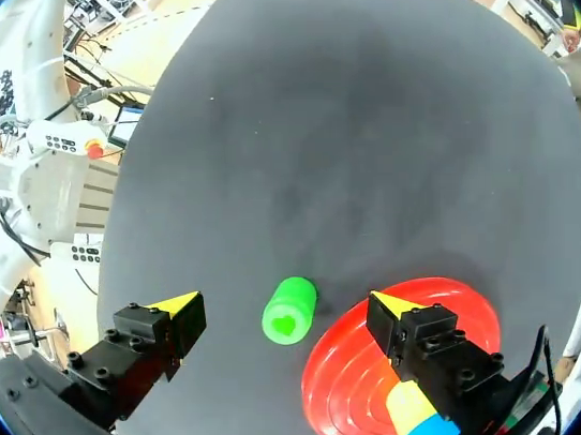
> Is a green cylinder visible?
Yes.
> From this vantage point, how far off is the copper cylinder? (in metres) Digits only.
Not visible.
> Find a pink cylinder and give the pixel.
No pink cylinder in view.
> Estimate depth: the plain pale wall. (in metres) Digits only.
Not found.
